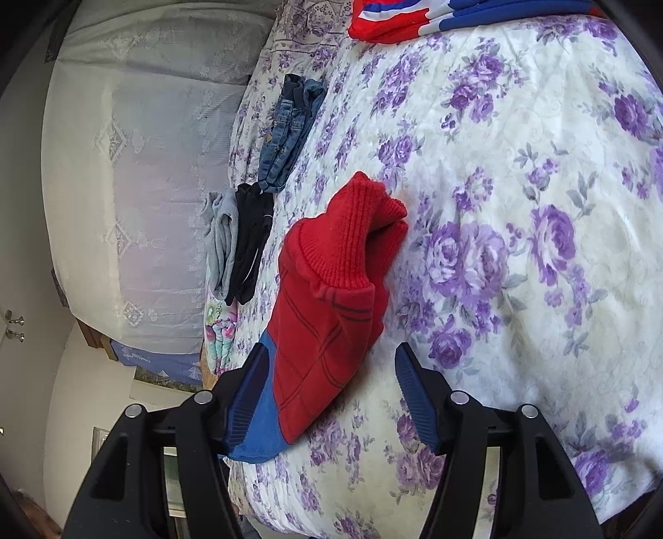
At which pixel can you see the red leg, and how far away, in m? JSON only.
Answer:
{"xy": [331, 282], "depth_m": 0.117}

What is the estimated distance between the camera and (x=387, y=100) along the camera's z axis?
0.17 m

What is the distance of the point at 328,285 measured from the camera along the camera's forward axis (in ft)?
0.38

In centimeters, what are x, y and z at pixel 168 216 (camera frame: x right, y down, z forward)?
(-67.0, -26.5, 85.4)

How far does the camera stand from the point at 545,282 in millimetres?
60

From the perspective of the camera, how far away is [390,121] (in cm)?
16.1

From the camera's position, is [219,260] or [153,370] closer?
[219,260]

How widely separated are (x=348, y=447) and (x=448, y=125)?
0.21 meters

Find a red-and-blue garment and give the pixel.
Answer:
(414, 16)

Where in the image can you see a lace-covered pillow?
(145,165)

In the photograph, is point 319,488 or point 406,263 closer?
point 406,263

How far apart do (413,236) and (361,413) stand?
11.4cm

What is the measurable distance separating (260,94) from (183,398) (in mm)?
2123

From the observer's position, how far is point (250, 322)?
596 mm

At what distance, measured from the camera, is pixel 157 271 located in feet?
3.25

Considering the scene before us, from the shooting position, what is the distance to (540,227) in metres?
0.06

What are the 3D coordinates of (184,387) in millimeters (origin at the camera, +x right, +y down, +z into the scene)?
(-1235, 873, 1728)

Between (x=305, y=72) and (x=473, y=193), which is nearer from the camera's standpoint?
(x=473, y=193)

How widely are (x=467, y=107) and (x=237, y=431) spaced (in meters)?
0.17

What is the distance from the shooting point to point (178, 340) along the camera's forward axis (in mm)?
1295
